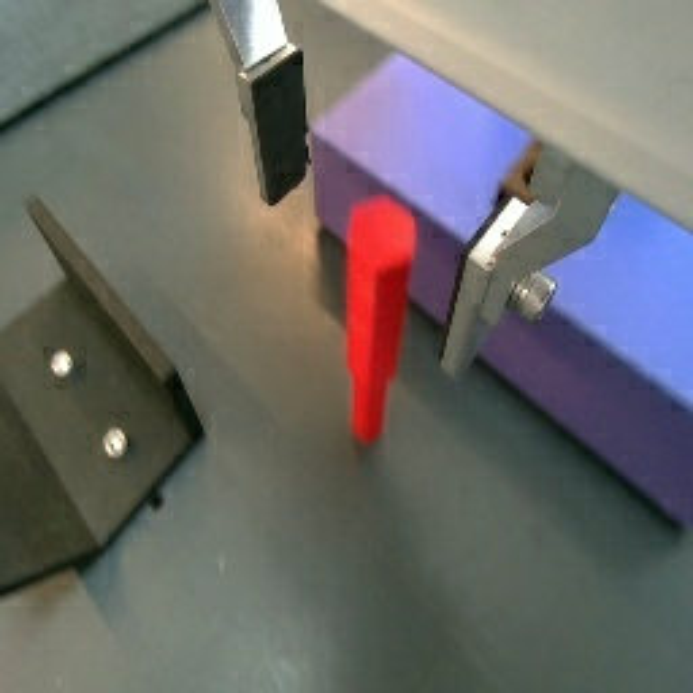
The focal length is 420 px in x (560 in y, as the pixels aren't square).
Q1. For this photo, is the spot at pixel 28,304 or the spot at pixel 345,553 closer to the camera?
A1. The spot at pixel 345,553.

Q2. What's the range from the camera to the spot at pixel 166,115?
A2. 32.4 cm.

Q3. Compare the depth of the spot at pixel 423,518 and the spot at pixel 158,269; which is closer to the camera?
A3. The spot at pixel 423,518.

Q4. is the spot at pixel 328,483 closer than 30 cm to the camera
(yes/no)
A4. Yes.

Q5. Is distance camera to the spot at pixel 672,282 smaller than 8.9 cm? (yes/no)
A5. No.

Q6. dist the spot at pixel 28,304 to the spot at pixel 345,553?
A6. 21.3 cm.

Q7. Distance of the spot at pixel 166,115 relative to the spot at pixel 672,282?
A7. 33.2 cm.

